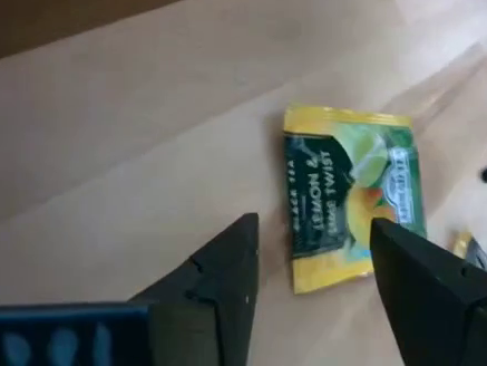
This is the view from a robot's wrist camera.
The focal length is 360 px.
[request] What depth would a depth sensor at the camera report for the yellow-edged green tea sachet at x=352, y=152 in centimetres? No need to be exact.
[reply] 14
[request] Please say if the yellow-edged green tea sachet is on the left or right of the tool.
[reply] right
